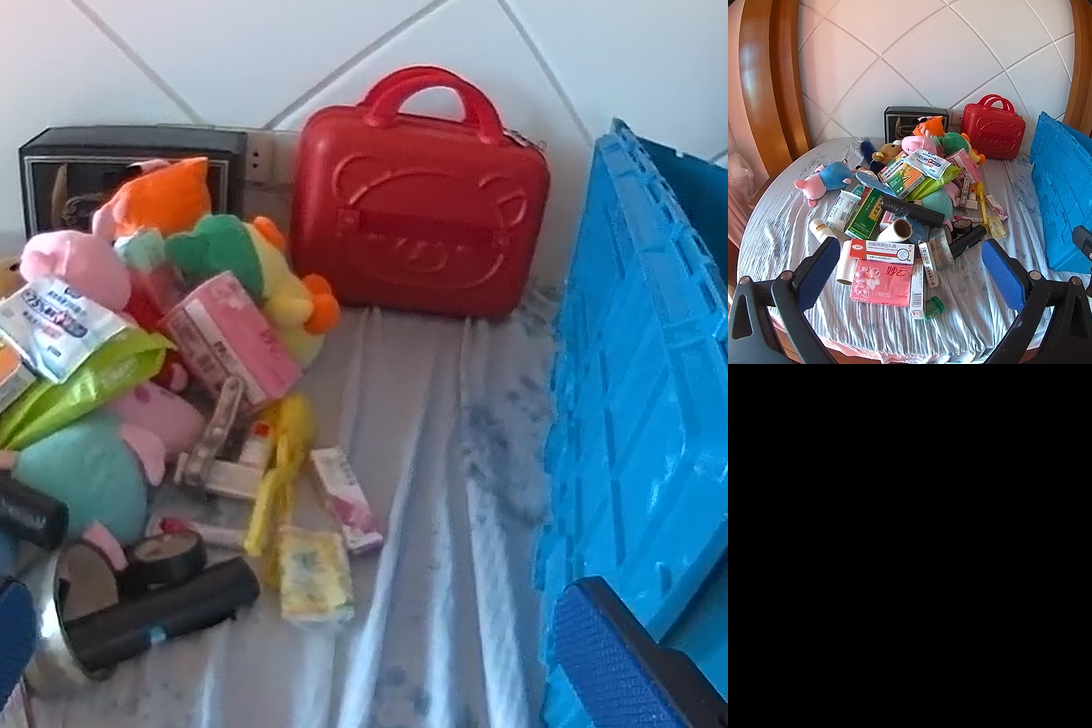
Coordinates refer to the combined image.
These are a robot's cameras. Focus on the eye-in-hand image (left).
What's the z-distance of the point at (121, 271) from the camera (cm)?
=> 52.1cm
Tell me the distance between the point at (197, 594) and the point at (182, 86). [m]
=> 0.642m
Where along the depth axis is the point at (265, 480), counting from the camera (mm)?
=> 479mm
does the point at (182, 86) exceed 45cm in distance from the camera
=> Yes
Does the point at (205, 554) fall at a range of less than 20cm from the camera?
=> No
